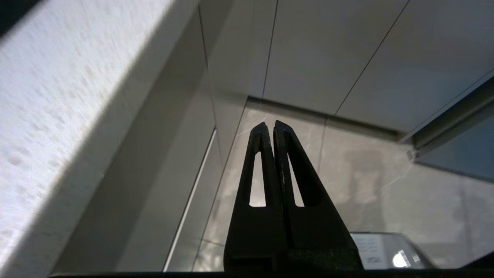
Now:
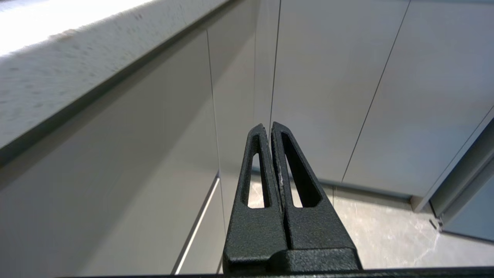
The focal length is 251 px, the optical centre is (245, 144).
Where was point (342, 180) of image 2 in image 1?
[335, 112]
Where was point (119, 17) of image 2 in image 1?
[106, 113]
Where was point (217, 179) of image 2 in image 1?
[214, 131]
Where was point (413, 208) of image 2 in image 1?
[397, 140]
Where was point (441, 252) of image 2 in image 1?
[409, 178]
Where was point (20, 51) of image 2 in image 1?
[33, 225]
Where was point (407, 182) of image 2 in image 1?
[397, 120]
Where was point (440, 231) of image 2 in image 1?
[415, 161]
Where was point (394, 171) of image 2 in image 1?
[387, 109]
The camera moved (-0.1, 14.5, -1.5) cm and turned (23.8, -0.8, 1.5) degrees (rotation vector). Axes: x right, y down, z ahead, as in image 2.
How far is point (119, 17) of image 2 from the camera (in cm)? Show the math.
Same point in image 1: (106, 113)
Lens distortion: small
Corrected for the turn = (106, 113) rotated by (-23.8, 0.8, -1.5) degrees = (106, 223)
Parallax in y = 223 - 17 = 206 px
Pixels from centre = 223 - 144 = 79 px
Depth = (focal length × move down - pixels from centre × move ahead) / parallax = (251 × 14.5 - 79 × (-1.5)) / 206 = (3639.5 - (-118.5)) / 206 = 3758 / 206 = 18.2 cm
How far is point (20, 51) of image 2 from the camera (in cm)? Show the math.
Same point in image 1: (33, 225)
Lens distortion: small
Corrected for the turn = (33, 225) rotated by (-23.8, 0.8, -1.5) degrees = (-14, 373)
Parallax in y = 373 - 51 = 322 px
Pixels from centre = 373 - 144 = 229 px
Depth = (focal length × move down - pixels from centre × move ahead) / parallax = (251 × 14.5 - 229 × (-1.5)) / 322 = (3639.5 - (-343.5)) / 322 = 3983 / 322 = 12.4 cm
